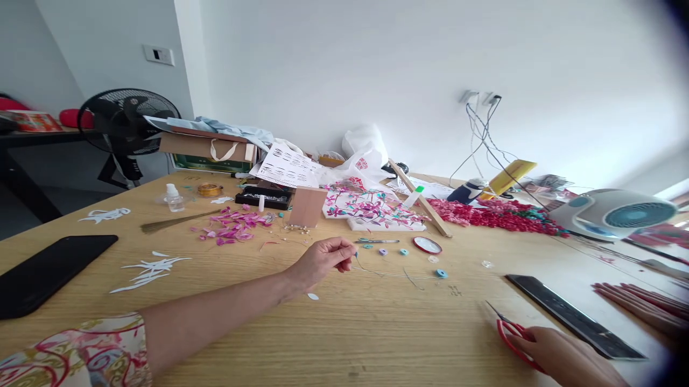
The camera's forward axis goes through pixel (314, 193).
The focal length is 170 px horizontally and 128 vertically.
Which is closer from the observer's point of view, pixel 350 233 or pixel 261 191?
pixel 350 233

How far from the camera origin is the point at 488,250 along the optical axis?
0.523m

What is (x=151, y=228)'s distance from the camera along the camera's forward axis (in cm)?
37.5

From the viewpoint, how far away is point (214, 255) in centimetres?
33.6

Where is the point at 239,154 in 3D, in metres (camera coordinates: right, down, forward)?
(-0.284, -0.195, 0.639)

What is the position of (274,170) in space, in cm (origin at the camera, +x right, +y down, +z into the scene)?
(-15.6, -11.3, 65.8)

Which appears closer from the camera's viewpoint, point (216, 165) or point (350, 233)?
point (350, 233)

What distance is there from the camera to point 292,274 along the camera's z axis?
0.223m

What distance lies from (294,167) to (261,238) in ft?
1.500

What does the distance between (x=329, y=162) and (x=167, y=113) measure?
2.729 feet

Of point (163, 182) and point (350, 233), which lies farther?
point (163, 182)

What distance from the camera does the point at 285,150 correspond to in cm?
79.4

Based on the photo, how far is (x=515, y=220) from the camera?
718 millimetres

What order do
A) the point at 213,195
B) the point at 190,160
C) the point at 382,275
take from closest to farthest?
the point at 382,275 → the point at 213,195 → the point at 190,160

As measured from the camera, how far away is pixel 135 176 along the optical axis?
994 millimetres

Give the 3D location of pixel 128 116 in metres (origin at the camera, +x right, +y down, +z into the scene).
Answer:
(-0.746, -0.407, 0.676)

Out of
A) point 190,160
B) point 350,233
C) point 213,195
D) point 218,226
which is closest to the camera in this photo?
point 218,226

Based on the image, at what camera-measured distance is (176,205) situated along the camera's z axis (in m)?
0.442

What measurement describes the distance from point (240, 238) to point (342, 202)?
0.358 metres

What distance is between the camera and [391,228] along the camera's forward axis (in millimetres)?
510

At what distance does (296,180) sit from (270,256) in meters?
0.388

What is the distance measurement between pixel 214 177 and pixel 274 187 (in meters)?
0.249

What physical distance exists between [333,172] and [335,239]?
19.44 inches
